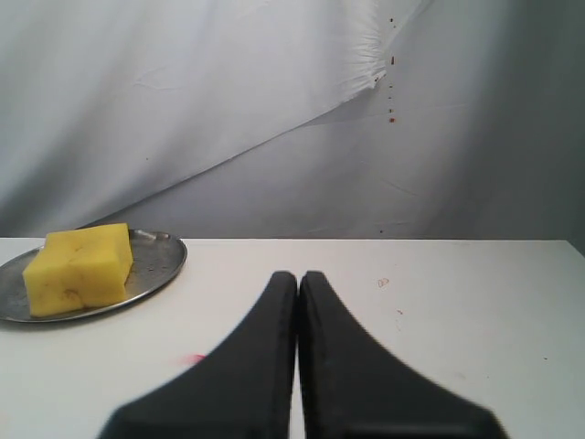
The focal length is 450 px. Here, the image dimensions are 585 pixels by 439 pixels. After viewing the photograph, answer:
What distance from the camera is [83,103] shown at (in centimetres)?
77.1

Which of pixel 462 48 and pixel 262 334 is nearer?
pixel 262 334

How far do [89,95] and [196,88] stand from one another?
0.181m

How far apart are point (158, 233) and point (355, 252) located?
31.8 cm

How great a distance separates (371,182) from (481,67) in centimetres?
26.8

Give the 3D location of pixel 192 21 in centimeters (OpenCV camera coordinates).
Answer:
(-15.8, -28.8, 72.6)

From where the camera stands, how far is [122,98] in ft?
2.541

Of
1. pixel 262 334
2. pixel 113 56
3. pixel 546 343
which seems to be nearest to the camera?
pixel 262 334

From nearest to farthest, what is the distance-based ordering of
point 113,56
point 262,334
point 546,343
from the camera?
point 262,334, point 546,343, point 113,56

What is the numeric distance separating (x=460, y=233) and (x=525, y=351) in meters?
0.453

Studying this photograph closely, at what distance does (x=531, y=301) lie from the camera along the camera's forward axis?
21.11 inches

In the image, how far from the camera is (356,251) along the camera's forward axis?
2.229 feet

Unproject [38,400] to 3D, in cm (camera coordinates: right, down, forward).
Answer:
(-23.1, 18.2, 41.6)

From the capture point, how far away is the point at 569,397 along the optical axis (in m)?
0.392

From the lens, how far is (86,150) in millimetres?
813

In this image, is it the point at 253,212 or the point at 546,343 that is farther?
the point at 253,212

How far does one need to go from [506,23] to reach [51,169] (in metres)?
0.820

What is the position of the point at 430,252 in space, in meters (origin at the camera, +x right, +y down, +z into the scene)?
(0.206, 0.076, 0.666)

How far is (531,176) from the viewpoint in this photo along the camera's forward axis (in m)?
0.832

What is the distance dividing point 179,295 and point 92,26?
1.489ft

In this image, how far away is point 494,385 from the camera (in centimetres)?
41.0

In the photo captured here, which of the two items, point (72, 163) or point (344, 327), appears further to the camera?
point (72, 163)

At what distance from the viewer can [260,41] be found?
74.4cm
